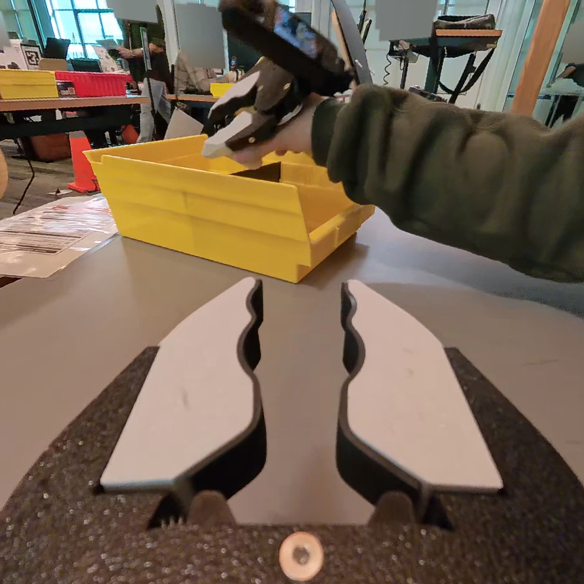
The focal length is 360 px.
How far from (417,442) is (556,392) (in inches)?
9.56

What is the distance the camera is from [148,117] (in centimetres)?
320.8

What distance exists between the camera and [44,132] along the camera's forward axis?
172.0 cm

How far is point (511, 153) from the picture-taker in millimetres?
318

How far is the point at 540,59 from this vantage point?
3.079 meters

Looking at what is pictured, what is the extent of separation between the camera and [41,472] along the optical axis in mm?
63

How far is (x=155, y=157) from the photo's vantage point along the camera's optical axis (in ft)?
1.657

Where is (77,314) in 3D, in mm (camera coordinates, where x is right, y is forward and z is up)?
(-187, 320, -21)

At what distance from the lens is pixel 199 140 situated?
0.573m

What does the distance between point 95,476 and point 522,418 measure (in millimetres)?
83

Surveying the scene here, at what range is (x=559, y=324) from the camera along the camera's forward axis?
314mm

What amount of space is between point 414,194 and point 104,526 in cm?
36.1

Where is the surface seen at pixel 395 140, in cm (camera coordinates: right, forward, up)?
(9.9, 33.9, 14.1)

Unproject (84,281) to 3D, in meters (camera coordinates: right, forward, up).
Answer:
(-0.210, 0.373, 0.009)

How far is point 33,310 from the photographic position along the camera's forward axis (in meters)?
0.326
